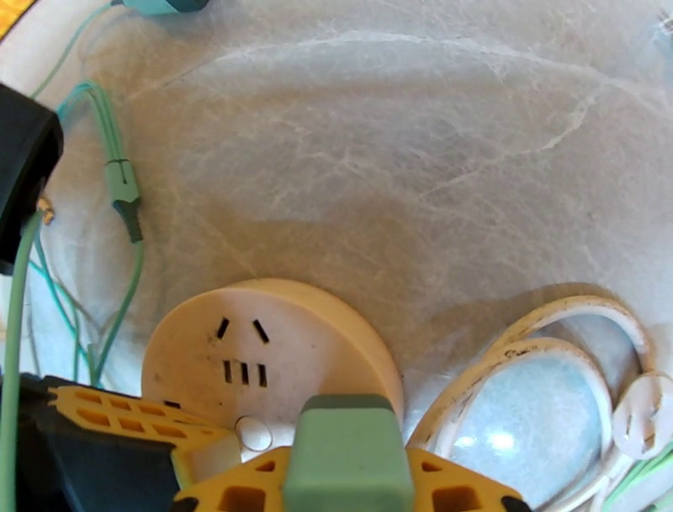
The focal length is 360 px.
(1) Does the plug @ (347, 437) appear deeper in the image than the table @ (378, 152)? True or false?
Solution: False
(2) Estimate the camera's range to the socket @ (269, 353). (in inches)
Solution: 4.1 in, roughly.
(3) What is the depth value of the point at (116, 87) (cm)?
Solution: Close to 13.7 cm.
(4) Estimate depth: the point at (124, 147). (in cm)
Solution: Somewhere near 13.8 cm.
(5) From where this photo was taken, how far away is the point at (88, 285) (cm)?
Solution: About 14.9 cm from the camera.
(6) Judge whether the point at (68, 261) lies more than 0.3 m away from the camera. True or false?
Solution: False
